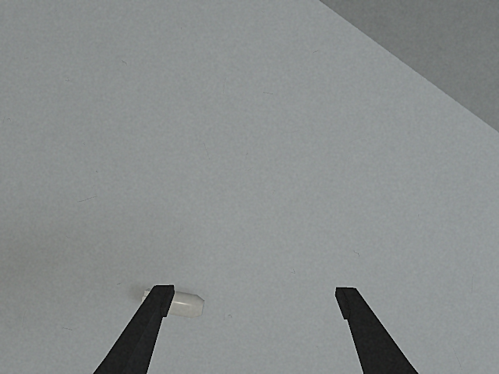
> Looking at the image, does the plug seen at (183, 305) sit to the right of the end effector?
No.
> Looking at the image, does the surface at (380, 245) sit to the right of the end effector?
Yes.
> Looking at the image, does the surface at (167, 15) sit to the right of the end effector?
No.
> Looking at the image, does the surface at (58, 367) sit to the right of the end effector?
No.
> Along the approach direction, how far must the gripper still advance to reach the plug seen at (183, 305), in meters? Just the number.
0.052
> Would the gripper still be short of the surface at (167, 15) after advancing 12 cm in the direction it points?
Yes.
